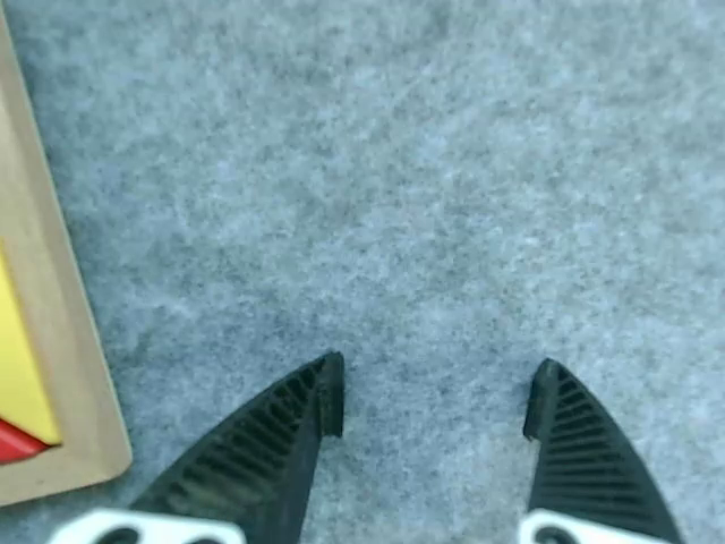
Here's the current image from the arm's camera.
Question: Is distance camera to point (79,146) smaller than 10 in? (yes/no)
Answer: yes

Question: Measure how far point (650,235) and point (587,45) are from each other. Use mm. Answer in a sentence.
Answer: In the real scene, point (650,235) and point (587,45) are separated by 44 mm, point to point.

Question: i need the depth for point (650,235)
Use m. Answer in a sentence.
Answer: Measured from the camera, point (650,235) is 0.115 m away.

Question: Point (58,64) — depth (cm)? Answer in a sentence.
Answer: Point (58,64) is at a depth of 11.3 cm.

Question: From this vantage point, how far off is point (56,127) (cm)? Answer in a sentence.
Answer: Point (56,127) has a depth from the camera of 11.4 cm.

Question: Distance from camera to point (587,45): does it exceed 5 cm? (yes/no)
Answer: yes

